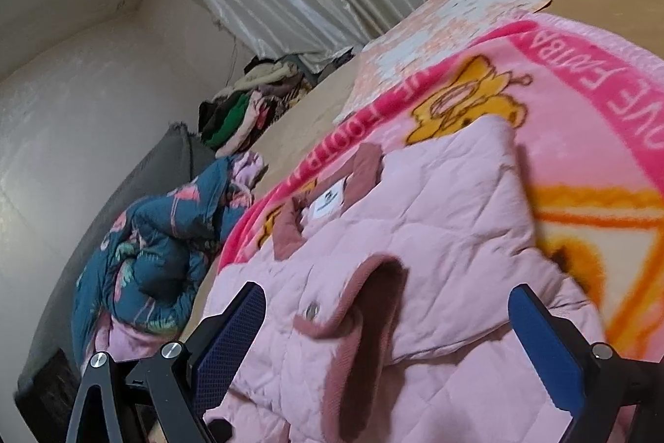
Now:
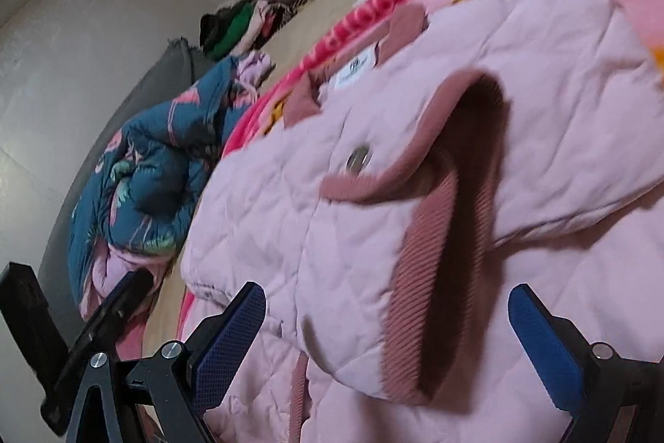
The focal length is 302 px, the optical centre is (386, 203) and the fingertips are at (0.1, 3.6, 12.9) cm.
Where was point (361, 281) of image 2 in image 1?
[311, 382]
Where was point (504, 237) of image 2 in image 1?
[399, 358]
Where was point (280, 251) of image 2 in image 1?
[270, 358]
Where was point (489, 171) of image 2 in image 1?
[388, 320]
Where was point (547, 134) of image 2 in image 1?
[427, 295]
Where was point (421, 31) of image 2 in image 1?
[375, 179]
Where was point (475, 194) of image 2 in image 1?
[379, 334]
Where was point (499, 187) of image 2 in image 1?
[396, 328]
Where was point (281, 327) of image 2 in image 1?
[272, 404]
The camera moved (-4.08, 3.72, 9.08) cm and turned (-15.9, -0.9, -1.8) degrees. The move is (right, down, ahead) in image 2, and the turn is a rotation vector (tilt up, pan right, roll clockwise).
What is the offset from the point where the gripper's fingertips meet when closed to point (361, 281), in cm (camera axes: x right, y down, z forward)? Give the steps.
In image 1: (311, 382)
Lens distortion: too large to triangulate
Depth by eye: about 10.7 cm
Right of the camera = (x - centre x) * depth / focal length = (361 - 386) * 10.7 / 302 = -0.9 cm
Down from the camera = (y - centre y) * depth / focal length = (281 - 203) * 10.7 / 302 = 2.8 cm
Offset = (right, down, depth) - fingertips = (-0.9, 2.8, 10.7) - (0.1, 3.6, 12.9) = (-1.0, -0.8, -2.2) cm
Between the fingers? maybe
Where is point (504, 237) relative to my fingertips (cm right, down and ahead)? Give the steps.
In image 1: (399, 358)
Lens distortion: significant, but it mostly cancels in the depth
With the camera's turn undone = (399, 358) rotated by (15.9, 0.9, 1.8) degrees = (399, 264)
Disparity in x = 399 - 504 = -105 px
Pixels from centre = 399 - 386 = 13 px
Depth = (focal length * move right - pixels from centre * move ahead) / disparity = (302 * (-4.08) - 13 * 9.08) / (-105) = (-1232.16 - 118.04) / (-105) = -1350.2 / (-105) = 12.9 cm
Right of the camera: about 5.3 cm
Down from the camera: about 1.5 cm
Offset = (right, down, depth) - fingertips = (5.3, 1.5, 12.9) - (0.1, 3.6, 12.9) = (5.2, -2.1, 0.0) cm
Between the fingers? no
